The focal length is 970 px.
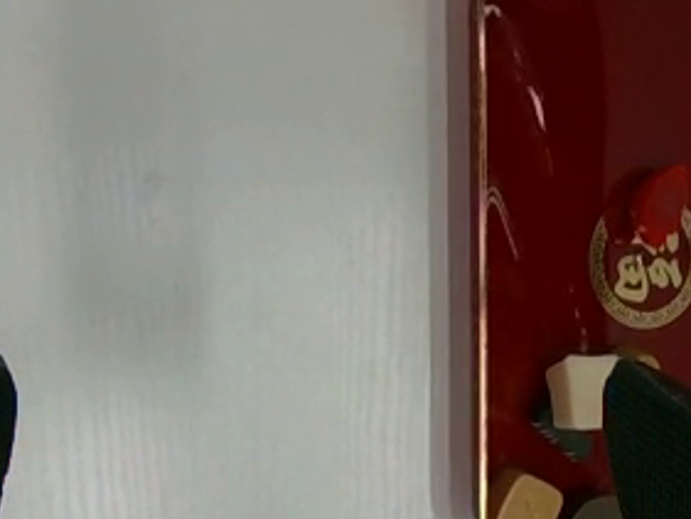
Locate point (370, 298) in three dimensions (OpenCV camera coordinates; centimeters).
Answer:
(0.9, 1.4, 34.4)

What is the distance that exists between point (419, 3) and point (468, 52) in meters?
0.026

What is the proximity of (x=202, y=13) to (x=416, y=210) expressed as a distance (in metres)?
0.101

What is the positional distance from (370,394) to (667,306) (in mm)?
131

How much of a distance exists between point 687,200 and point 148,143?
207 millimetres

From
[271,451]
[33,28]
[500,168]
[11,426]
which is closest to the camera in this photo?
[11,426]

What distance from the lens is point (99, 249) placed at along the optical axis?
0.309m

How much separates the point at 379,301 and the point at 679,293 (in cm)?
13.1

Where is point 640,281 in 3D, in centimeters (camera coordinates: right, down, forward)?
(11.7, 0.9, 38.4)

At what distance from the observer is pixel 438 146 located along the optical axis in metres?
0.352

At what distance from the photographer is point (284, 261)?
33.2 cm

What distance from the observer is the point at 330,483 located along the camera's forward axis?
34.1cm

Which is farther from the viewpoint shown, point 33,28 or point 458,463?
point 458,463

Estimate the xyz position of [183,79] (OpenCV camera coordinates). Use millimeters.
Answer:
(-53, -59, 317)

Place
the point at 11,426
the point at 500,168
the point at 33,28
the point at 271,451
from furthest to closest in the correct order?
the point at 500,168
the point at 271,451
the point at 33,28
the point at 11,426

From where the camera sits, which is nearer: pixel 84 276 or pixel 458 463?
pixel 84 276

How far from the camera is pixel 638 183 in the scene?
0.382 metres

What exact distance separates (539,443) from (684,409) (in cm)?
25.2

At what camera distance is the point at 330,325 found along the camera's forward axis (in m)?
0.339

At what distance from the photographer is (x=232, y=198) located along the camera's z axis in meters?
0.325

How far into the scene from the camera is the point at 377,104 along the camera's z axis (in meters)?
0.343

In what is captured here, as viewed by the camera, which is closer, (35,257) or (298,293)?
(35,257)

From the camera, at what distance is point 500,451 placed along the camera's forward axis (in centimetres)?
36.1
